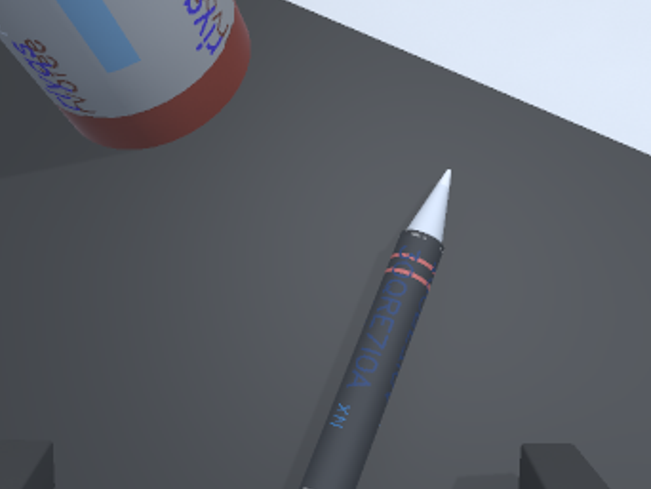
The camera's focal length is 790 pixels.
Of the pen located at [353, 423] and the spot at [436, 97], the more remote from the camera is the spot at [436, 97].
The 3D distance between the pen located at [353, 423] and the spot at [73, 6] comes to ten centimetres.
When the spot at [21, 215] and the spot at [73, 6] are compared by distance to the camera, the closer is the spot at [73, 6].
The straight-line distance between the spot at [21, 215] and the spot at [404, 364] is eleven centimetres.
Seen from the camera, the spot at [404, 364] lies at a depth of seventeen centimetres.
